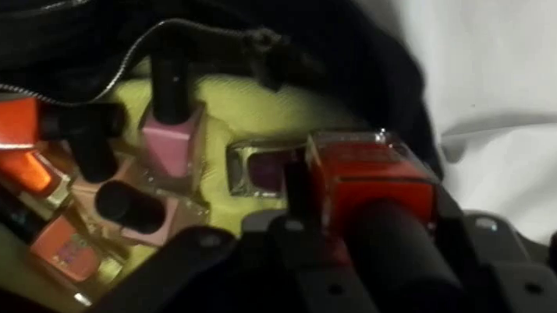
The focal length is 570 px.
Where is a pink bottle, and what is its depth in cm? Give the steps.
Pixel: (172, 125)
Opposite edges: (140, 123), (203, 123)
Apparent size = 203 - 140 = 63 px
True size ~ 2.9 cm
Distance from the camera = focal length * true size / apparent size = 570 * 2.9 / 63 = 26.2 cm
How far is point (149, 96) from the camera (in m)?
0.271
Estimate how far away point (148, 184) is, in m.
0.274
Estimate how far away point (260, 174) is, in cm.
29.0
